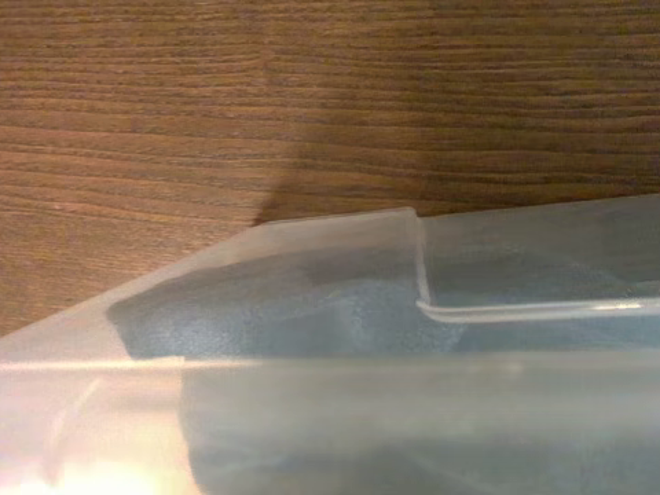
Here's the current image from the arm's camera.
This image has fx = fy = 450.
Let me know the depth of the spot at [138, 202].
191 mm.
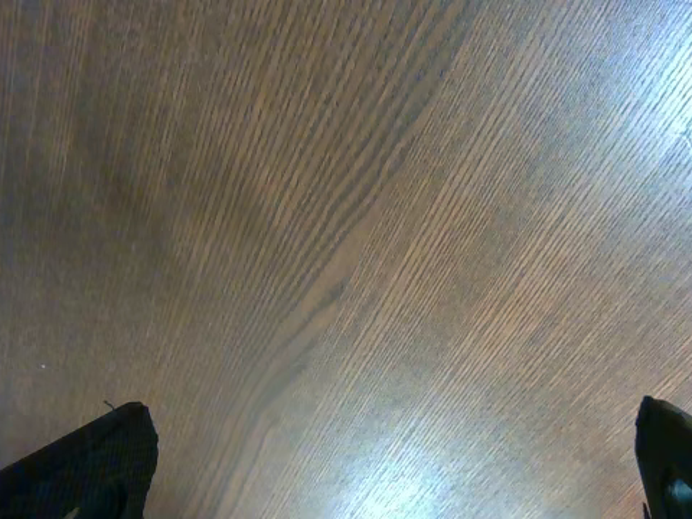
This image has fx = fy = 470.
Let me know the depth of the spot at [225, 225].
222 mm.
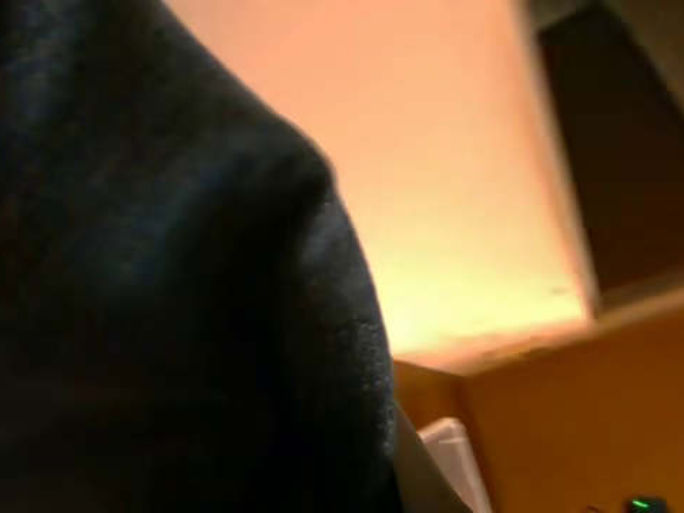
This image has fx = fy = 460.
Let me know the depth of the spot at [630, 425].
1111 mm.
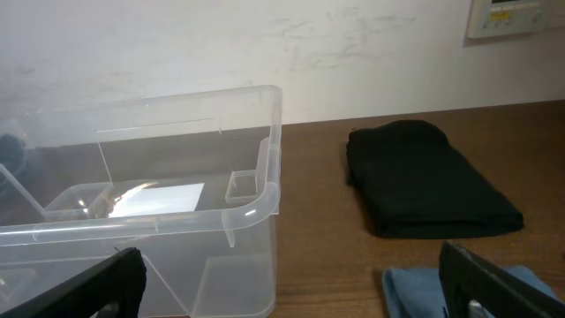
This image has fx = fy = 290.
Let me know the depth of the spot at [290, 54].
584 mm.
